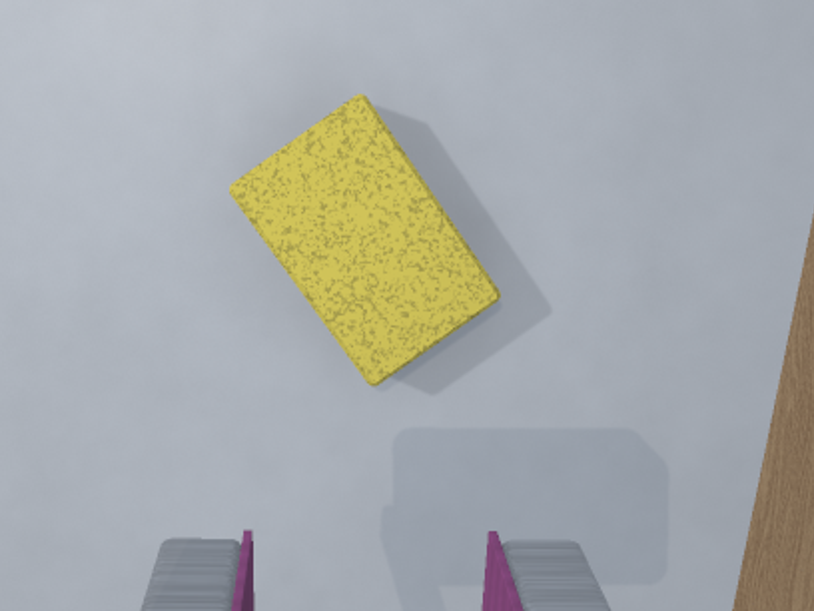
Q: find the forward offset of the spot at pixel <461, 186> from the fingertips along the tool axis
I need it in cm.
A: 22.3 centimeters along the approach axis.
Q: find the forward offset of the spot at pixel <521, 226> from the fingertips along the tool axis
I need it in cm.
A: 22.2 centimeters along the approach axis.
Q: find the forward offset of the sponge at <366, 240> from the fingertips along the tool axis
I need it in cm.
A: 19.1 centimeters along the approach axis.
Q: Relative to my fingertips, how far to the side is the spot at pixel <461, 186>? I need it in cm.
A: Roughly 5.2 centimeters right.
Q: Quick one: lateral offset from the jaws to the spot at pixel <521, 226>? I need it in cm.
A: Looks like 7.7 centimeters right.
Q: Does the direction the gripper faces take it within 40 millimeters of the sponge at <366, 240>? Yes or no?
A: yes
